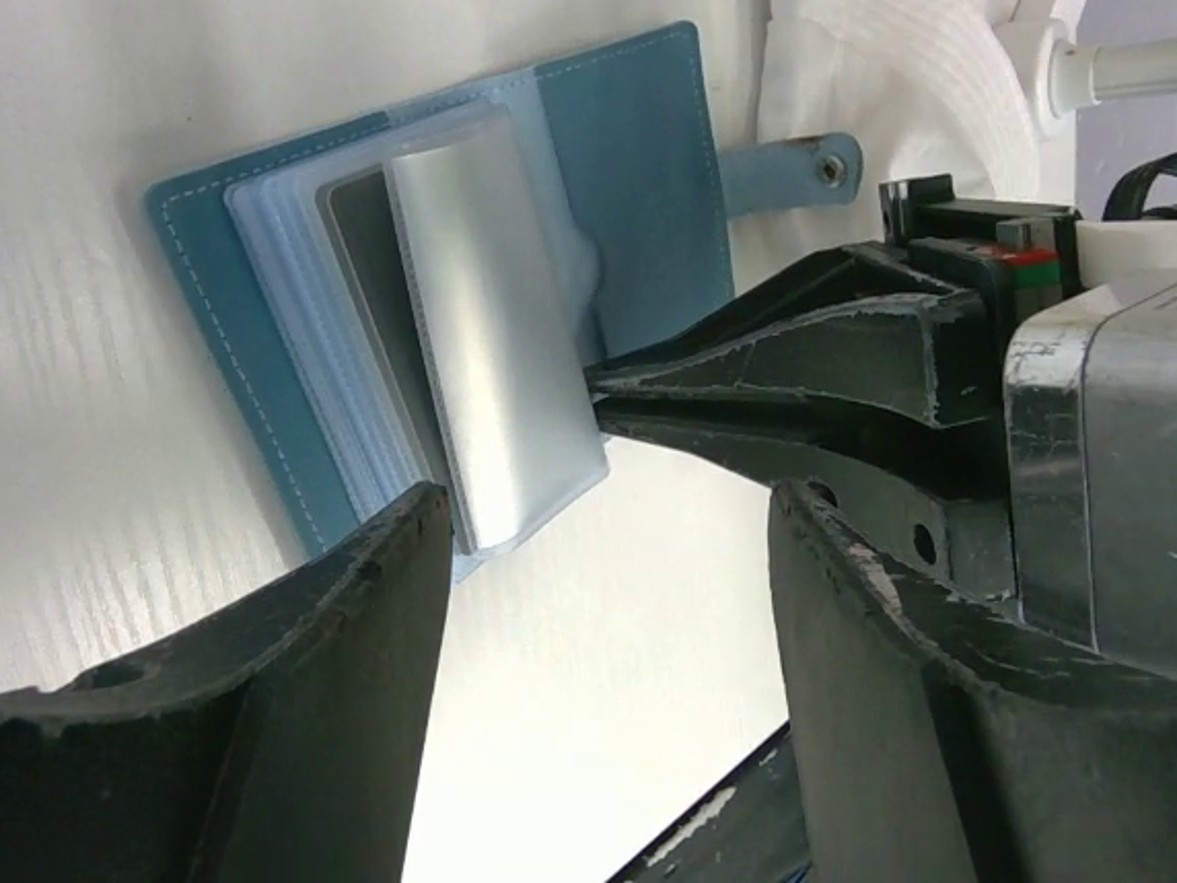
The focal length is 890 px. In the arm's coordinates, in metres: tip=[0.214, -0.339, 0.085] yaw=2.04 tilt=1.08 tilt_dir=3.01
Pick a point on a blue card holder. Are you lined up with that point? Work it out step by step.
Blue card holder: pixel (608, 106)
Going straight down, the gripper lands at: (607, 502)
Error right in the picture ≈ 0.070 m
Error up in the picture ≈ 0.089 m
Picture right, in the arm's axes = (cos(yaw), sin(yaw)) = (cos(2.04), sin(2.04)) = (-0.452, 0.892)
Picture up, in the arm's axes = (-sin(yaw), cos(yaw)) = (-0.892, -0.452)
Move = error right × picture right + error up × picture up = 0.070 × (-0.452, 0.892) + 0.089 × (-0.892, -0.452) = (-0.111, 0.022) m
New position = tip + move = (0.214, -0.339) + (-0.111, 0.022) = (0.103, -0.317) m
Distance to move = √((-0.111)² + 0.022²) = 0.113 m
Lined up (within 0.02 m)? 0.113 ≥ 0.02, so no
